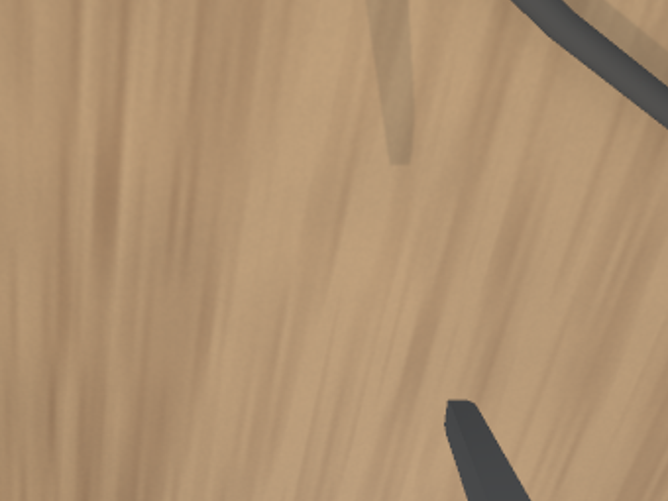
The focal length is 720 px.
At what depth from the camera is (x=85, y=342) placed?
10.2 centimetres

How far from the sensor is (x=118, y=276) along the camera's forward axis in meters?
0.098

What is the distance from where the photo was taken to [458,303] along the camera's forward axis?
0.106 meters

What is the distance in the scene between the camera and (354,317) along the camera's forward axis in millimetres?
105

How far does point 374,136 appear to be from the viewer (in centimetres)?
9.3

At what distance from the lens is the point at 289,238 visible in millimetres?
98

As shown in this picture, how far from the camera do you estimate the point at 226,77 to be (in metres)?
0.088

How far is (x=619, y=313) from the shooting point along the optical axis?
109 millimetres

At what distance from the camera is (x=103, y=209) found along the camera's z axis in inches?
3.68
